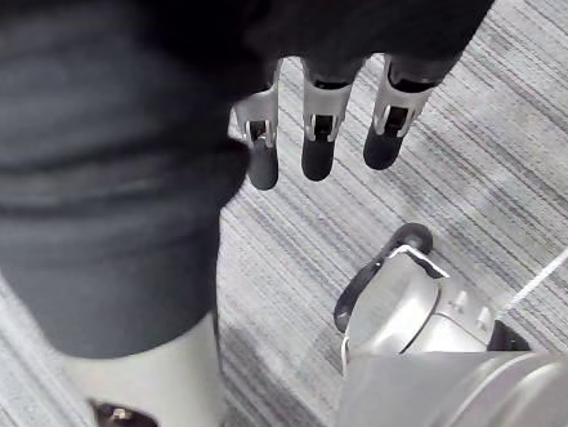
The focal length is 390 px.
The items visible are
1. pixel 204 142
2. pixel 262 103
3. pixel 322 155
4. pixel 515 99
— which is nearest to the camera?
pixel 204 142

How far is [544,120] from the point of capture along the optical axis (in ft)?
1.759

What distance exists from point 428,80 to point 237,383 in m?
0.585

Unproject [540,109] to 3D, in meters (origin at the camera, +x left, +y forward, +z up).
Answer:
(-0.359, 0.539, 0.146)

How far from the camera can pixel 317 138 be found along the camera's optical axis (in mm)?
178

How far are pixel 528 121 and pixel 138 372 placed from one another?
0.611 meters

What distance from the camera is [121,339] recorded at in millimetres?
82

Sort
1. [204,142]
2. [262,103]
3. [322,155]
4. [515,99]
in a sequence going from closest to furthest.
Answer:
[204,142]
[262,103]
[322,155]
[515,99]

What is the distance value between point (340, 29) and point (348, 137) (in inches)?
21.00

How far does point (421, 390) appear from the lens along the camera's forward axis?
0.171 metres

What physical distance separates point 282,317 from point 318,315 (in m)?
0.057

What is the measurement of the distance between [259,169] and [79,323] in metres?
0.102

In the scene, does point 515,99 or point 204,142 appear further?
point 515,99

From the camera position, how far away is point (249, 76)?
0.190 feet

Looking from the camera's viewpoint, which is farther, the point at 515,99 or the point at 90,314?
the point at 515,99

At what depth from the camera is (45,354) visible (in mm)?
695

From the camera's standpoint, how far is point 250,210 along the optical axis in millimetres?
622

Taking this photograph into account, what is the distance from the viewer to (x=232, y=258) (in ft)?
2.046

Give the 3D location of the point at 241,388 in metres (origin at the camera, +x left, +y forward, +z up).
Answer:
(0.067, 0.603, -0.278)

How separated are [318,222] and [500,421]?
477 millimetres

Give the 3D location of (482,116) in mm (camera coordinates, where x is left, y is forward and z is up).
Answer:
(-285, 555, 138)

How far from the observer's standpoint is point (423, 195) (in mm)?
564

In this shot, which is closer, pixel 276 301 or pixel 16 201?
pixel 16 201
